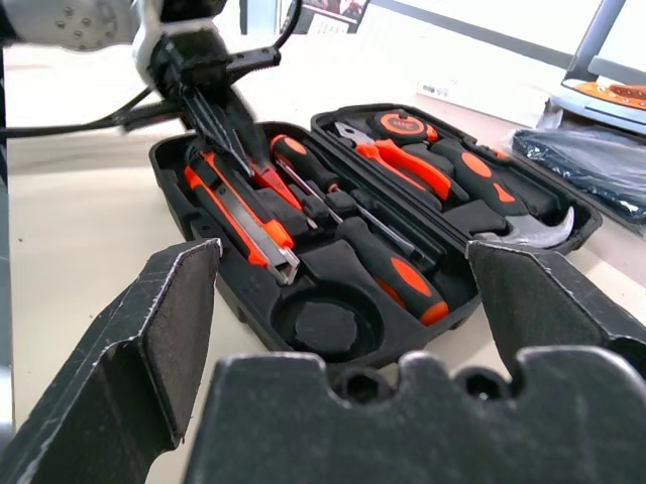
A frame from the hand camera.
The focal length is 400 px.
Seen from the camera, the tools @ (278, 184) lies at a depth of 0.288 metres.
Seen from the camera, the surface at (519, 293) lies at a depth of 0.078 metres.
The distance between the lens and the surface at (433, 200) is 0.288 metres.
The segment joining the surface at (519, 293) and the surface at (204, 157) has a length of 0.245 metres.
The range from the camera to the surface at (45, 231) is 0.252 metres.
The actual distance between the surface at (170, 395) and the tools @ (278, 184) is close to 0.234 metres.
The z-distance from the camera to the surface at (204, 157) is 0.281 metres.
